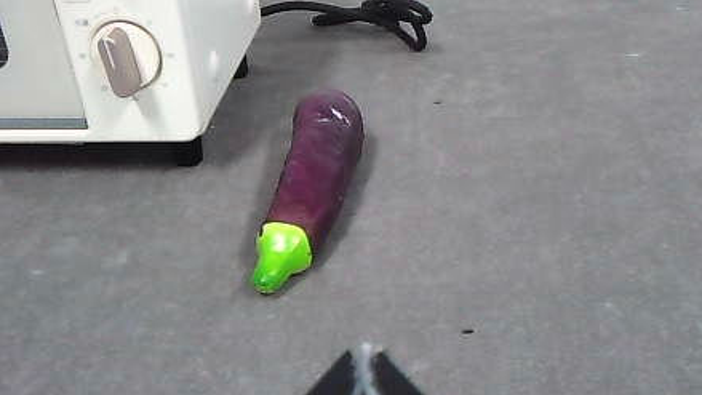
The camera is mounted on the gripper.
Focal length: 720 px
Query: What does the eggplant seen at 327,146 measure across? (Unit: cm)
Result: It's about 3.5 cm across.
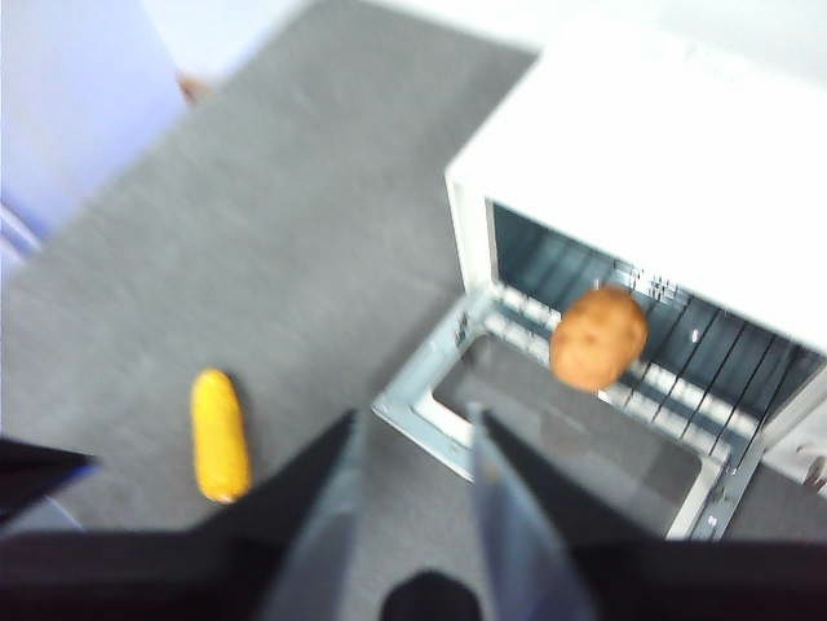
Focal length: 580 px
Query: What does the orange-brown potato seen at 598,339 measure across? (Unit: cm)
Result: It's about 8.0 cm across.
